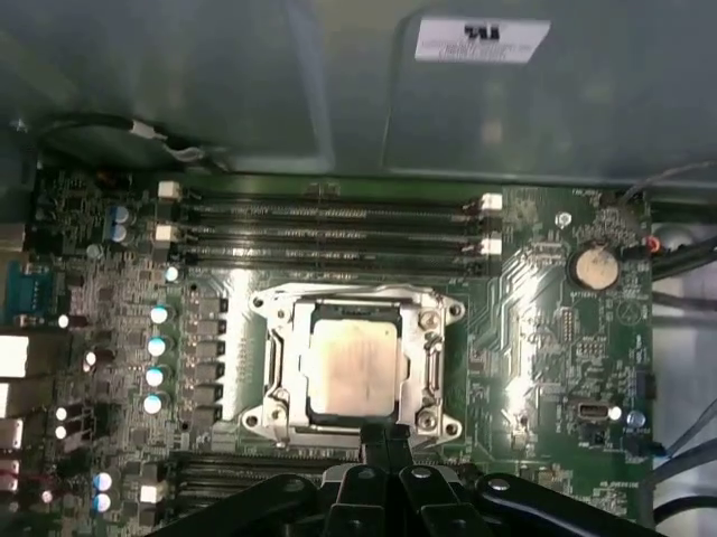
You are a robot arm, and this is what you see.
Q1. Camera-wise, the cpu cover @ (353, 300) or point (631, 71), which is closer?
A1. point (631, 71)

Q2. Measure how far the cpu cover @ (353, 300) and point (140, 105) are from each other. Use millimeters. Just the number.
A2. 117

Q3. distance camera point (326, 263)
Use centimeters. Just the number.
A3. 21.3

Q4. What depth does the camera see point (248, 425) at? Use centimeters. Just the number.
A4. 20.7

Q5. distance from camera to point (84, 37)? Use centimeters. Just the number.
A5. 11.9

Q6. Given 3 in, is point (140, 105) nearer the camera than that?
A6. No.

